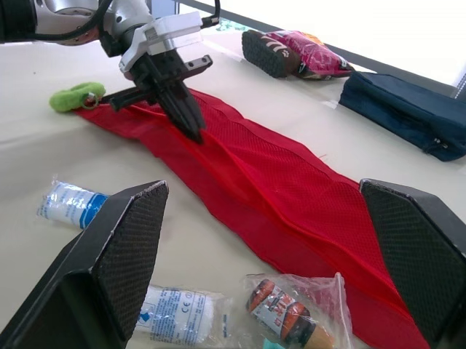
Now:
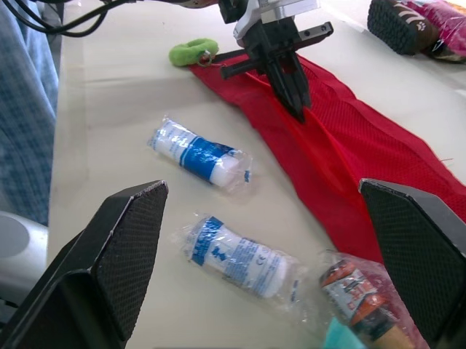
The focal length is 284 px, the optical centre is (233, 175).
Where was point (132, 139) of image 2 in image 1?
[18, 211]
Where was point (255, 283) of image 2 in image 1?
[185, 332]
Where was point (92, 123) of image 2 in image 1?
out of view
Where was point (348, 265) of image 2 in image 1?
[267, 284]
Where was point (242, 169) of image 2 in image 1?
hidden
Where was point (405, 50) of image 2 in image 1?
[278, 74]
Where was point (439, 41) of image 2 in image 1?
[302, 64]
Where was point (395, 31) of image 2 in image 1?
[266, 59]
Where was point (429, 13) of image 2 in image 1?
[289, 42]
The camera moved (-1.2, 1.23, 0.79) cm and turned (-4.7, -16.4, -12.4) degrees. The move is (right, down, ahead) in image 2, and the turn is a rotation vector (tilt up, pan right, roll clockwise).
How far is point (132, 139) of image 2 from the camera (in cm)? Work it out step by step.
Match in image 1: (18, 211)
Lens distortion: small
With the camera's turn undone = (18, 211) rotated by (4.7, 16.4, 12.4) degrees = (125, 152)
Disparity in y = 152 - 139 = 13 px
Pixels from centre = 152 - 175 = -23 px
Depth = (focal length × move down - pixels from centre × move ahead) / disparity = (284 × 1.23 - (-23) × 0.79) / 13 = (349.32 - (-18.17)) / 13 = 367.49 / 13 = 28.3 cm
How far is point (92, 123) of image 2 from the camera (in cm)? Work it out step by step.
Match in image 1: out of view, so can't triangulate
Depth ≈ 30.3 cm
